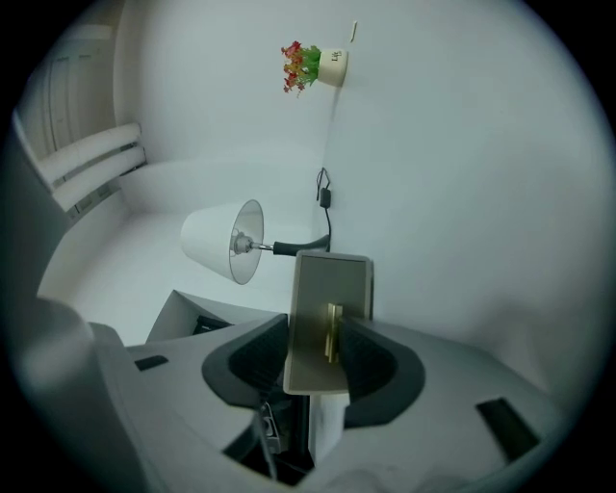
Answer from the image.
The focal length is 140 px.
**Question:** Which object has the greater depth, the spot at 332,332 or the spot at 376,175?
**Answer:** The spot at 376,175

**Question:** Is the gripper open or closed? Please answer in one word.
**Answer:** Open

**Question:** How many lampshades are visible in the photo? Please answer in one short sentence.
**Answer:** There is one lampshade visible.

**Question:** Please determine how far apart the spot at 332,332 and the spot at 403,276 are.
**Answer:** 66 millimeters

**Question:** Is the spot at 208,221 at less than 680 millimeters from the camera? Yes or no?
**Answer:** Yes

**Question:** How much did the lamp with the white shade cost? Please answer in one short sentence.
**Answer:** The price of the lamp cannot be determined from the photo.

